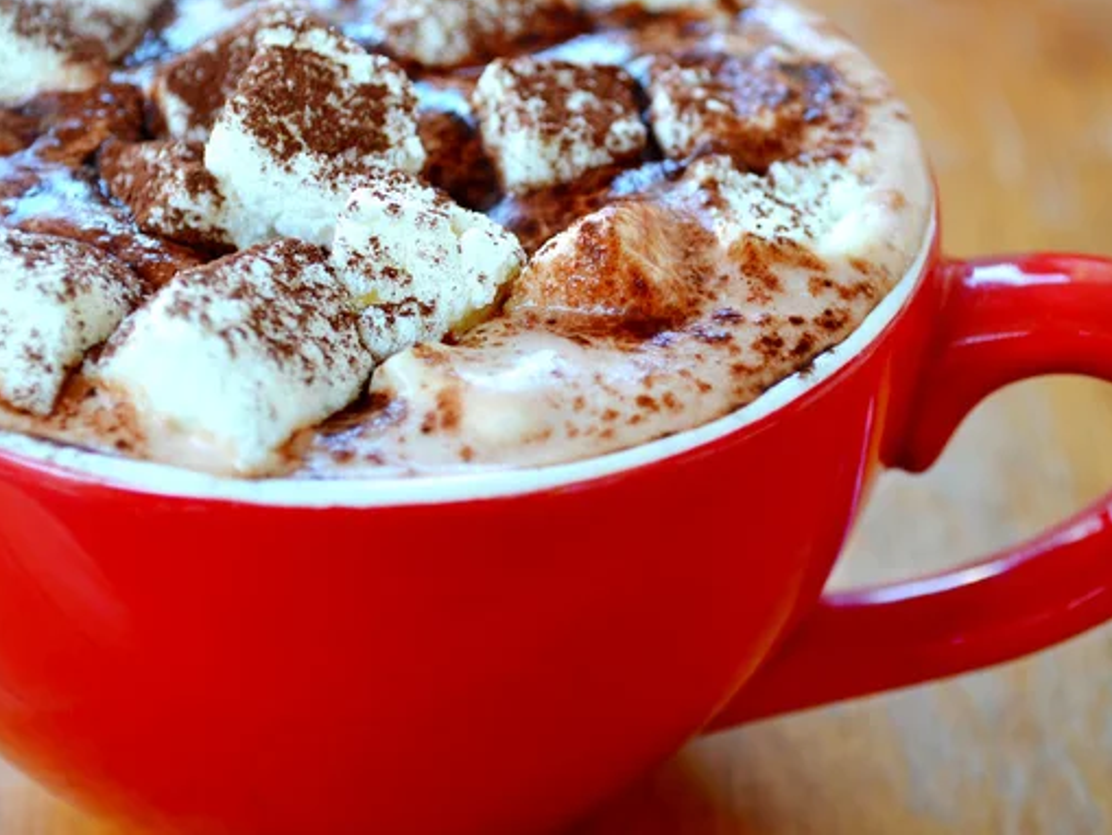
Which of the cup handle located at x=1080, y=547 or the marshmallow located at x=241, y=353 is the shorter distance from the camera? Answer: The closer one is the marshmallow.
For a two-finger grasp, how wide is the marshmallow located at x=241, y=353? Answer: Maybe 0.021 m.
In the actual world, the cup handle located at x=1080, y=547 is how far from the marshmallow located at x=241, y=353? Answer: That's roughly 0.094 m.
